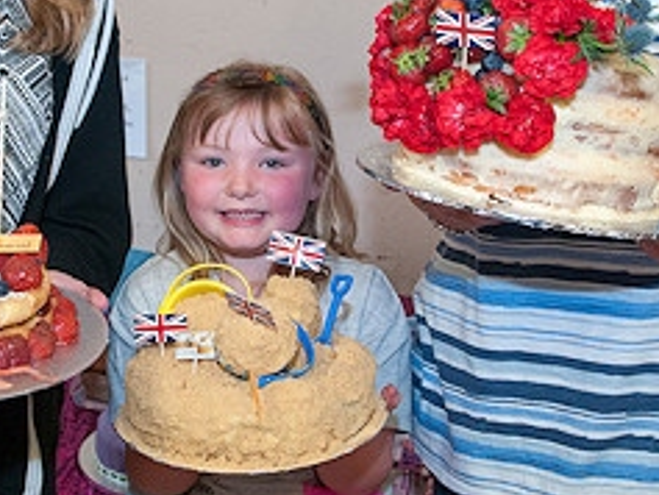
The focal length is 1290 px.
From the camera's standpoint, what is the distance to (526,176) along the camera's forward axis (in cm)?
160

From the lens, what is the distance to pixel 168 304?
1.81 meters

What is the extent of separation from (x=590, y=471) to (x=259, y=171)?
0.75 meters

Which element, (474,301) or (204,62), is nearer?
(474,301)

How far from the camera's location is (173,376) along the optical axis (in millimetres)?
1786

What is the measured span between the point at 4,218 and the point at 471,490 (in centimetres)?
73

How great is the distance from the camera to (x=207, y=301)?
6.06 ft

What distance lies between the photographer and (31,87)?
1742 mm

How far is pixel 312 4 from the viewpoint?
10.7ft

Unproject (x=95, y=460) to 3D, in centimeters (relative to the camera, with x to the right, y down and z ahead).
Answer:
(-47, 43, 259)

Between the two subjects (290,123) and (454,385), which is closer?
(454,385)

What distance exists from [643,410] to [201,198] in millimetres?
809

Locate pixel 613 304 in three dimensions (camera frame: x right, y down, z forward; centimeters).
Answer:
(35, 7, 161)

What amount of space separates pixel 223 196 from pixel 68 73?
0.38m

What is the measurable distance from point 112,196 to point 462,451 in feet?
2.07

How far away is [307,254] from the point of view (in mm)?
1825

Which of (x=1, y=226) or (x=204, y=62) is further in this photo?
(x=204, y=62)

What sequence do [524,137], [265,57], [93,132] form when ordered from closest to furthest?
[524,137], [93,132], [265,57]

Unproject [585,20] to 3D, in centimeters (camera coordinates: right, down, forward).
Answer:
(29, -26, 148)

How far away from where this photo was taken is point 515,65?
1.53 meters

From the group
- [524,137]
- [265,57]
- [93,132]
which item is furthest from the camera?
[265,57]

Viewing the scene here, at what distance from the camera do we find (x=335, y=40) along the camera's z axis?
327cm

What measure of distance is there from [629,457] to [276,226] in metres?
0.74
